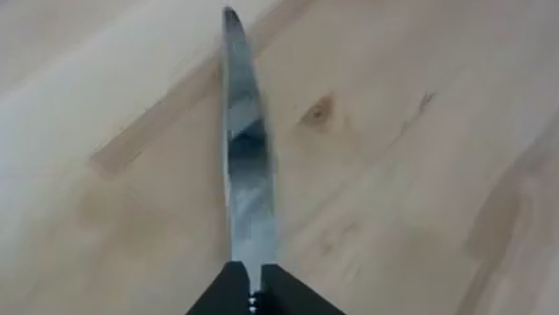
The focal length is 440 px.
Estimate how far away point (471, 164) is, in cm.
14.2
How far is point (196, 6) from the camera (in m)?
0.182
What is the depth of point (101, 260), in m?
0.123
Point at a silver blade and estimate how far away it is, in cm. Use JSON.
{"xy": [251, 220], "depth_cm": 12.8}
